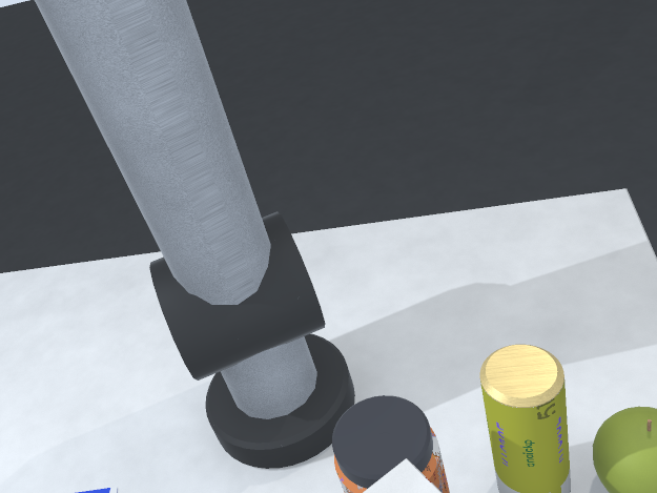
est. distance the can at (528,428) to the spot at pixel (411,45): 2514 millimeters
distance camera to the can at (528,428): 470 millimeters
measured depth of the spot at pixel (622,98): 2158 millimeters
